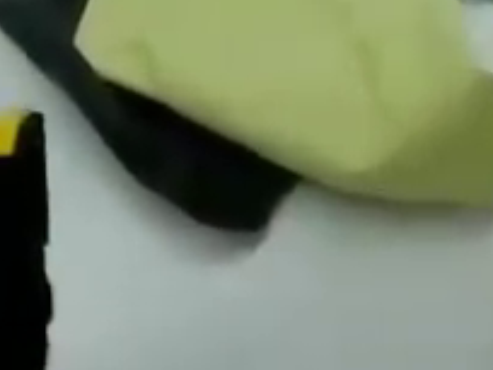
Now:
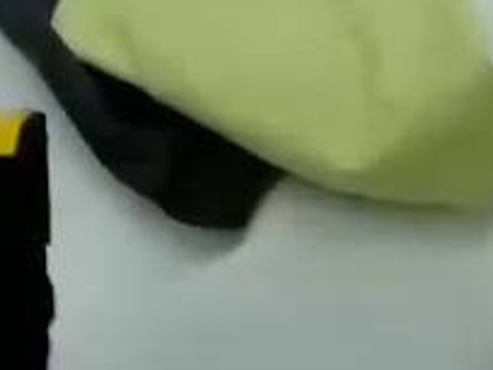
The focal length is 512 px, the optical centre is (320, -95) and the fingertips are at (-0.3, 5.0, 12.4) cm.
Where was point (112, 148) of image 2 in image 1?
[136, 158]
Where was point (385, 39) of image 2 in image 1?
[384, 54]
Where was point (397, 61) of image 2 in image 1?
[396, 74]
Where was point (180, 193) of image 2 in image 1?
[201, 197]
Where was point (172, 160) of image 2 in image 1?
[192, 168]
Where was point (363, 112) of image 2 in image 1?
[368, 120]
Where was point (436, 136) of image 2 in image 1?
[436, 139]
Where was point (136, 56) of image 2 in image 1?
[155, 74]
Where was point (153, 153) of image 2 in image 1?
[174, 161]
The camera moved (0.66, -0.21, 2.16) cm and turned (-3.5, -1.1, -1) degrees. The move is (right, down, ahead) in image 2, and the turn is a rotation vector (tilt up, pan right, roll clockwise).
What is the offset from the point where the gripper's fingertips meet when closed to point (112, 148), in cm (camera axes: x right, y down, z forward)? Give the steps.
Match in image 1: (136, 158)
Lens distortion: too large to triangulate
Estimated depth ≈ 17.3 cm
Right of the camera ≈ -8.2 cm
Down from the camera ≈ 9.6 cm
Offset = (right, down, depth) - fingertips = (-8.2, 9.6, 17.3) - (-0.3, 5.0, 12.4) = (-7.9, 4.6, 4.9) cm
Between the fingers? no
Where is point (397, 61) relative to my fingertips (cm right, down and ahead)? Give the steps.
Match in image 1: (396, 74)
Lens distortion: too large to triangulate
Estimated depth ≈ 22.6 cm
Right of the camera ≈ 3.6 cm
Down from the camera ≈ 7.2 cm
Offset = (right, down, depth) - fingertips = (3.6, 7.2, 22.6) - (-0.3, 5.0, 12.4) = (3.9, 2.2, 10.2) cm
Between the fingers? no
